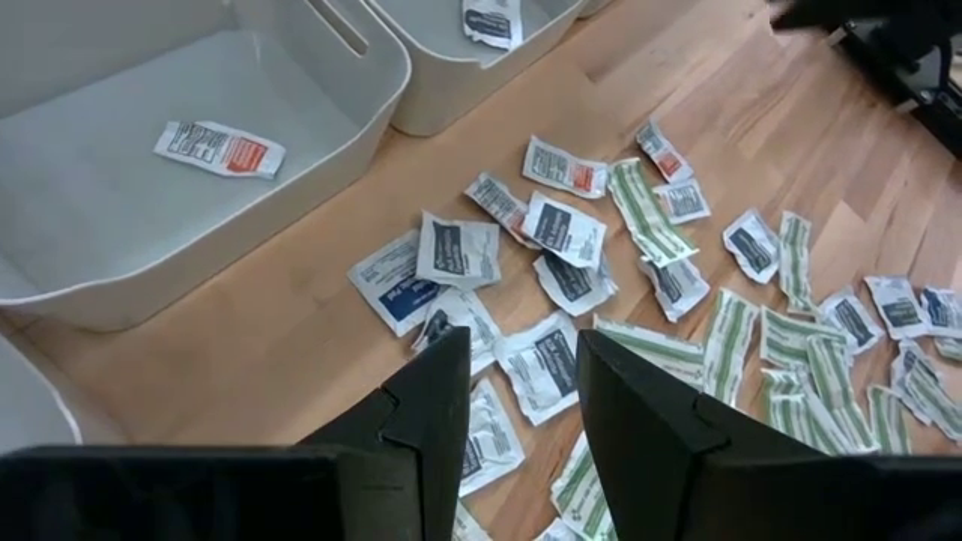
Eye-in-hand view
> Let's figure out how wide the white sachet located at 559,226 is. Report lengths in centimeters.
5.5 cm
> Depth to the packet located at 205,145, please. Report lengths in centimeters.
26.8 cm
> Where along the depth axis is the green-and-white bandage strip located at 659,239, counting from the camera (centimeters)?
34.7 cm
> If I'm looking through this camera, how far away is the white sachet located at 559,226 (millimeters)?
324 mm
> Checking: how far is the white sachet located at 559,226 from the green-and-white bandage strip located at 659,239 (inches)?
3.1 in
